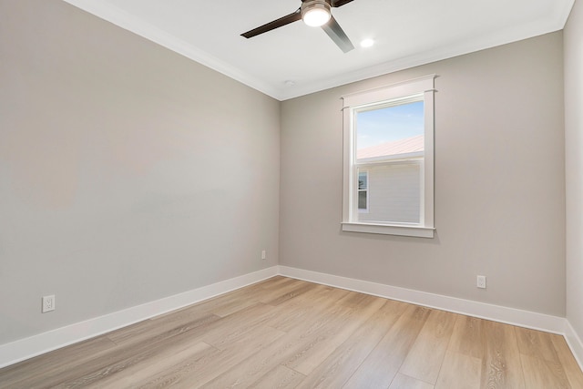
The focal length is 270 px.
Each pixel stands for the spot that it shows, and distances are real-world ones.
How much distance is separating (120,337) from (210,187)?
1.64m

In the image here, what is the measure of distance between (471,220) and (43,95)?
150 inches

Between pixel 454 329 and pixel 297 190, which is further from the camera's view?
pixel 297 190

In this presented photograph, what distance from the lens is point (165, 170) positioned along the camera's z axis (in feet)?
8.98

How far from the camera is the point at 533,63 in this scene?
2512mm

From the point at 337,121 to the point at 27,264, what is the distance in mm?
3366

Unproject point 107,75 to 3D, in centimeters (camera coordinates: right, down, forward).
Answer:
(-156, -102, 234)

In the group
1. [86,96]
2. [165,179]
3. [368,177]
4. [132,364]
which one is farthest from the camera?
[368,177]

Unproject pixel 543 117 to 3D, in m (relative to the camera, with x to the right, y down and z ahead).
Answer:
(2.25, -0.68, 2.46)

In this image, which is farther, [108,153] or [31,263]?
[108,153]

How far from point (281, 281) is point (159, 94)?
2.71 metres

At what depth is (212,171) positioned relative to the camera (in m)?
3.22

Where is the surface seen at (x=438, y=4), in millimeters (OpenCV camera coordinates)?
(1209, -1565, 2258)

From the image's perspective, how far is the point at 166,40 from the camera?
8.93 ft

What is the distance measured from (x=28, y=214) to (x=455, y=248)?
367cm

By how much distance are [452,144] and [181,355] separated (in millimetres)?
3129

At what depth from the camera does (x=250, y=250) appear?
3711 mm

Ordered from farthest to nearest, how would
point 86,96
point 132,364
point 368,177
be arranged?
1. point 368,177
2. point 86,96
3. point 132,364

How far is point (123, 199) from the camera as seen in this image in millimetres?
2422

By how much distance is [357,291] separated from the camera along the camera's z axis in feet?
11.2

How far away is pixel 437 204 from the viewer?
294 centimetres

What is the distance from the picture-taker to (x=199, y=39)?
9.20ft

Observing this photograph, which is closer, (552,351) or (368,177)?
(552,351)
